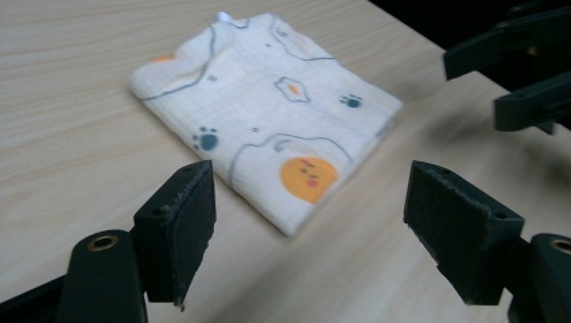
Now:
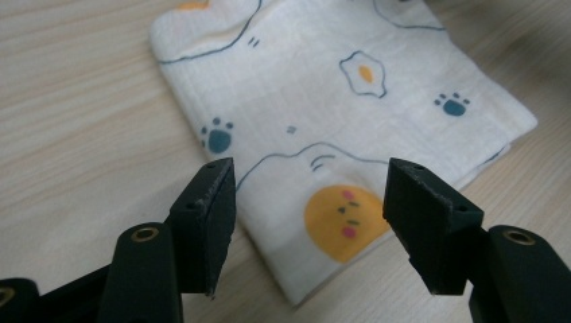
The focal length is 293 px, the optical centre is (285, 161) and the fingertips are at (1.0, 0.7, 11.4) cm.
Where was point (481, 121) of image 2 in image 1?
[372, 108]
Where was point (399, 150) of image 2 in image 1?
[328, 129]
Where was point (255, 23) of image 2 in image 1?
[211, 66]
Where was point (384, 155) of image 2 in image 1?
[320, 133]
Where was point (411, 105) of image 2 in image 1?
[327, 105]
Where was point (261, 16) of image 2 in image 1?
[214, 61]
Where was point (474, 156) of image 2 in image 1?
[374, 127]
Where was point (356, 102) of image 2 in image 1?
[292, 106]
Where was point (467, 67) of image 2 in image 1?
[355, 79]
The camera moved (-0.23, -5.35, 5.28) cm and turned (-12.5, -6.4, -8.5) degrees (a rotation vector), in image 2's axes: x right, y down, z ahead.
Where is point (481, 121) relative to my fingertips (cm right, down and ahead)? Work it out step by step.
Match in image 1: (372, 108)
Lens distortion: small
Without the rotation = (372, 108) rotated by (12.5, 6.4, 8.5) degrees = (429, 52)
Parallax in y = 52 - 121 = -69 px
Pixels from centre = 52 - 161 = -109 px
Depth = (focal length * move down - pixels from centre * move ahead) / parallax = (293 * (-5.35) - (-109) * 5.28) / (-69) = (-1567.55 - (-575.52)) / (-69) = -992.03 / (-69) = 14.4 cm
Right of the camera = (x - centre x) * depth / focal length = (481 - 285) * 14.4 / 293 = 9.6 cm
Down from the camera = (y - centre y) * depth / focal length = (121 - 161) * 14.4 / 293 = -2.0 cm
From the fingertips = (right, down, depth) - fingertips = (9.6, -2.0, 14.4) - (1.0, 0.7, 11.4) = (8.6, -2.7, 3.0) cm
Between the fingers? no
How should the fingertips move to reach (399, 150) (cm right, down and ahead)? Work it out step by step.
Match in image 1: (328, 129)
Lens distortion: small
Without the rotation = (328, 129) rotated by (12.5, 6.4, 8.5) degrees = (375, 70)
Parallax in y = 70 - 150 = -80 px
Pixels from centre = 70 - 161 = -91 px
Depth = (focal length * move down - pixels from centre * move ahead) / parallax = (293 * (-5.35) - (-91) * 5.28) / (-80) = (-1567.55 - (-480.48)) / (-80) = -1087.07 / (-80) = 13.6 cm
Right of the camera = (x - centre x) * depth / focal length = (399 - 285) * 13.6 / 293 = 5.3 cm
Down from the camera = (y - centre y) * depth / focal length = (150 - 161) * 13.6 / 293 = -0.5 cm
From the fingertips = (right, down, depth) - fingertips = (5.3, -0.5, 13.6) - (1.0, 0.7, 11.4) = (4.3, -1.2, 2.2) cm
Between the fingers? no
